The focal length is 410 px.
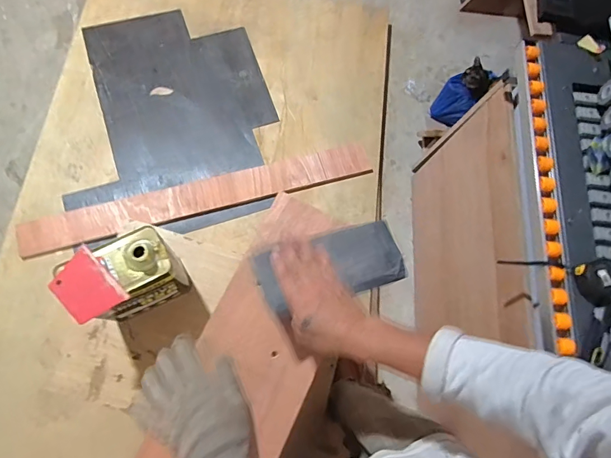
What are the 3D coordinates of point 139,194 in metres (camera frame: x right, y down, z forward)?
(-0.576, -0.119, 1.417)

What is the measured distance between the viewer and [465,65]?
1.812m

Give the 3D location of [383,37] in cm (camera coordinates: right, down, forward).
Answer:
(33.8, -83.1, 177.9)

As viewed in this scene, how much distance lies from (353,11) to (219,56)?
64.9cm

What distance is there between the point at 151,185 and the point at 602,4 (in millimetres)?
1393

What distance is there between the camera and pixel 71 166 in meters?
1.424

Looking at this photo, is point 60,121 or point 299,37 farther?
point 299,37

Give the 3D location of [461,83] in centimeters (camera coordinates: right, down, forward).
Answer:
(60.4, -56.5, 159.4)

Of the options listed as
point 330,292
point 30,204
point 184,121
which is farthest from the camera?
point 184,121

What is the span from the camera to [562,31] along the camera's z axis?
93.2cm

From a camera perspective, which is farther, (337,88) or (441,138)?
(337,88)

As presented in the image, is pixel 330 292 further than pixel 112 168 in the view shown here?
No

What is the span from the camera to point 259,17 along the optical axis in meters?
1.681

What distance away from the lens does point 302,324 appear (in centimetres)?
50.0

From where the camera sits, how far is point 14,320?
124.6 centimetres

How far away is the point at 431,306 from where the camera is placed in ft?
4.234

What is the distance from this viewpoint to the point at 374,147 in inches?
61.91

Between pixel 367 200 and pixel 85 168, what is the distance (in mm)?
1010

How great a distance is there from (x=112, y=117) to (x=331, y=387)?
1.221m

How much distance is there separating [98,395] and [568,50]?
125.9 cm

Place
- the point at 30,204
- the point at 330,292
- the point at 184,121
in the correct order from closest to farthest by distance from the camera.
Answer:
the point at 330,292
the point at 30,204
the point at 184,121

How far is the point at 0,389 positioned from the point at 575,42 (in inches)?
69.62

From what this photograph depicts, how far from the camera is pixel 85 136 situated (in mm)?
1456
